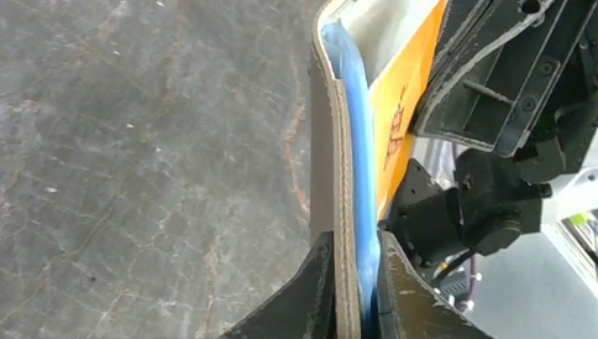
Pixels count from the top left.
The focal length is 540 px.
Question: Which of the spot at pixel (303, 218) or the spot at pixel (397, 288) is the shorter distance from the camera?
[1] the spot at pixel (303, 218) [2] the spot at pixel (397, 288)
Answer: 2

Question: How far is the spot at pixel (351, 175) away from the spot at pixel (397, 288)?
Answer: 23 mm

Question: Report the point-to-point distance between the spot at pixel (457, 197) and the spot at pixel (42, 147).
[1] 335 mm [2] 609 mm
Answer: 1

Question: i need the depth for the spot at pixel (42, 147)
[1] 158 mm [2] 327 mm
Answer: 2

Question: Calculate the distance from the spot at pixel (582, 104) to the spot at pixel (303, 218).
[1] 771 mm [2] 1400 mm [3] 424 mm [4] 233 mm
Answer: 4

